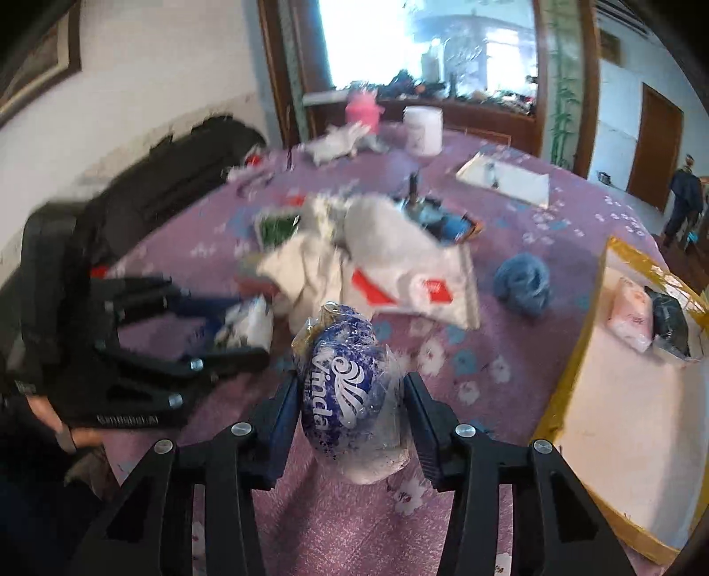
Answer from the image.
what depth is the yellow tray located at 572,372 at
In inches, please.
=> 5.0 inches from the camera.
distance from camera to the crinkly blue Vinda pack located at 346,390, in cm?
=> It's roughly 9.9 centimeters from the lens.
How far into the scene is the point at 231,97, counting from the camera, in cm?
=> Close to 123.5 centimeters.
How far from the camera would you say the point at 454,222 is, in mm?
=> Somewhere near 279 millimeters.
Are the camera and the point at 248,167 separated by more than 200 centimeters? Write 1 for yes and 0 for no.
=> 0
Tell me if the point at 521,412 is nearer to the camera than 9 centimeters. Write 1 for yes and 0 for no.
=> 0
